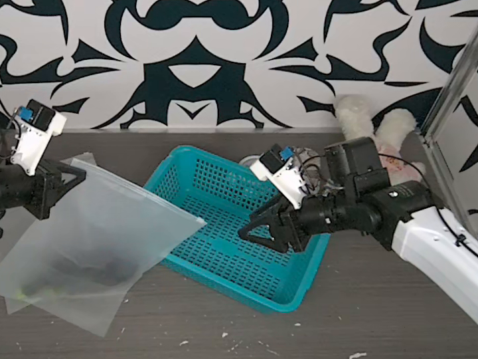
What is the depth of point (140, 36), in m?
1.07
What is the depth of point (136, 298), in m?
0.96
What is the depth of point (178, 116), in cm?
123.2
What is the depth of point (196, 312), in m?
0.93
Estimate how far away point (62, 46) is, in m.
1.07
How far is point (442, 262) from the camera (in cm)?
53.4
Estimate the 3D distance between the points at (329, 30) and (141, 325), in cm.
71.2
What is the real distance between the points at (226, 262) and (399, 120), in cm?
52.2
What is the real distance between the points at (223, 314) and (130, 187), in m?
0.33
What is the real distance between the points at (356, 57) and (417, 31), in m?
0.13
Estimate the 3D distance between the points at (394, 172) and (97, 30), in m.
0.68
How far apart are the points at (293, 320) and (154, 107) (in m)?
0.58
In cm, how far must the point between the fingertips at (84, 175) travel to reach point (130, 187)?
7.5
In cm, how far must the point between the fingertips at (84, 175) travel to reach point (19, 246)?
18.2
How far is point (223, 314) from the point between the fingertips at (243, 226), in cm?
22.6
